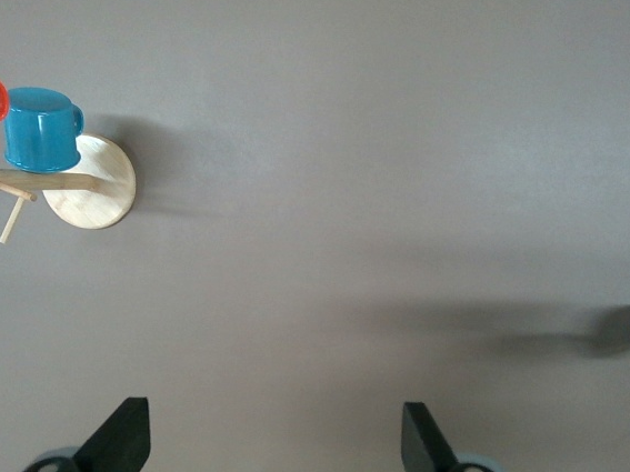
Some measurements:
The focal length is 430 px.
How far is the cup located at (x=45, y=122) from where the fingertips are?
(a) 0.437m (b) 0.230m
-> (a) 0.437m
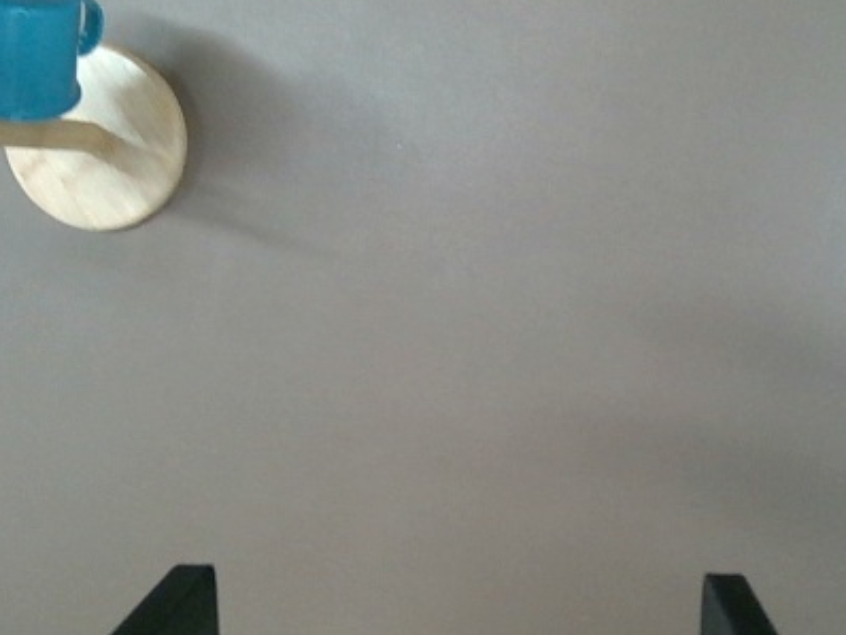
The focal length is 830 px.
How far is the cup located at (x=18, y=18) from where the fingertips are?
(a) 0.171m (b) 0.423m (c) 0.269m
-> (b) 0.423m
